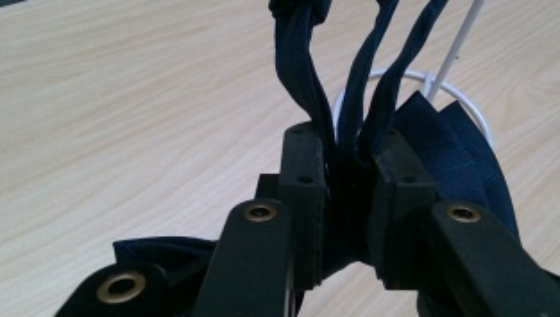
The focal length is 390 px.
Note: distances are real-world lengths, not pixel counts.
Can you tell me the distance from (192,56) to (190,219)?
15.9 cm

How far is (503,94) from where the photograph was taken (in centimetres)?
35.3

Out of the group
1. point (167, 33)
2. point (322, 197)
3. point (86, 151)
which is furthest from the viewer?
point (167, 33)

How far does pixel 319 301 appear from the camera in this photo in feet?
0.795

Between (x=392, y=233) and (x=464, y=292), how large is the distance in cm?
2.5

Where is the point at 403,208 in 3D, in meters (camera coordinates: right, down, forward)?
(0.026, 0.011, 0.081)

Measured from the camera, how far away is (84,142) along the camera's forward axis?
0.300 meters

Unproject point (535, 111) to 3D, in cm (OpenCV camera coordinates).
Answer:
(23.9, -4.4, 34.3)

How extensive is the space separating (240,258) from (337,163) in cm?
4.7

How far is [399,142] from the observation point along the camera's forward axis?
10.0 centimetres

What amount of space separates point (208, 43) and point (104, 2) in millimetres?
115

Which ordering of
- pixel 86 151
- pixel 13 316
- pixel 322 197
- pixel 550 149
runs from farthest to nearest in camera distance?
pixel 550 149 > pixel 86 151 > pixel 13 316 > pixel 322 197

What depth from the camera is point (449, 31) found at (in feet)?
1.317

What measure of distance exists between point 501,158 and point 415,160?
26.9cm

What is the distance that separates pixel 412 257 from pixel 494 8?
0.456 m

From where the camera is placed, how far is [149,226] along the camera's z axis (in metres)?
0.266

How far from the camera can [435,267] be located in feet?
0.241

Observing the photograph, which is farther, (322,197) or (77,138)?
(77,138)

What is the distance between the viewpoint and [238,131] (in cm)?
31.3

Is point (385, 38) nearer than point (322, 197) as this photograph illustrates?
No

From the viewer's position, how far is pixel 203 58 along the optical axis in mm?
355

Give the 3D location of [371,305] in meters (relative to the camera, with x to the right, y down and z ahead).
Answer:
(0.058, 0.093, 0.242)

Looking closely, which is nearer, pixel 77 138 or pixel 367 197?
pixel 367 197
